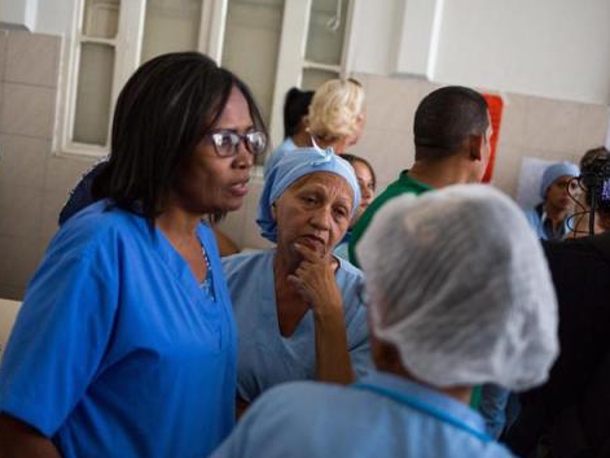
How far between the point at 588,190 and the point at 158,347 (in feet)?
4.17

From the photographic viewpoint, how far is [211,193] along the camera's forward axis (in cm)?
136

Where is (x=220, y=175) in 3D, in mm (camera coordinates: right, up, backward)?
(-153, 97, -1347)

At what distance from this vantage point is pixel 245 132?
4.54ft

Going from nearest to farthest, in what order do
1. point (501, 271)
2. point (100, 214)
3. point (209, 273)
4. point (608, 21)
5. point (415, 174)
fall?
point (501, 271) < point (100, 214) < point (209, 273) < point (415, 174) < point (608, 21)

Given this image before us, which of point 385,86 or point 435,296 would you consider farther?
point 385,86

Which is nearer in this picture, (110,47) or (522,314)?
(522,314)

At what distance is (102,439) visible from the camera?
1199 mm

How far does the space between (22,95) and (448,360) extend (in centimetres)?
443

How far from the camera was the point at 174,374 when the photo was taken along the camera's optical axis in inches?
47.7

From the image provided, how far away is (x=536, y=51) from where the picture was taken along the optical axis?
4.47 metres

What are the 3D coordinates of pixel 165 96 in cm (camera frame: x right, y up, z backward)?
(-24, 23, -127)

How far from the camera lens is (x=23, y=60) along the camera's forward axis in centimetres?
462

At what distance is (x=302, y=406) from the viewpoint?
81 centimetres

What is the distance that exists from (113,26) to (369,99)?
5.59ft

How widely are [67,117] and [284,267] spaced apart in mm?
3391

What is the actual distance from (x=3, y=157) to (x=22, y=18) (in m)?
0.87

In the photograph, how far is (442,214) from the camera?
80 centimetres

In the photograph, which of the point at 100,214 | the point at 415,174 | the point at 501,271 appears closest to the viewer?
the point at 501,271

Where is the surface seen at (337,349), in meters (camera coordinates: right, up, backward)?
(0.07, -0.25, -1.51)

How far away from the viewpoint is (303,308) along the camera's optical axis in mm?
1706

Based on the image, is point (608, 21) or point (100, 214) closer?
point (100, 214)

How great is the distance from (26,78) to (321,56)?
1.85m
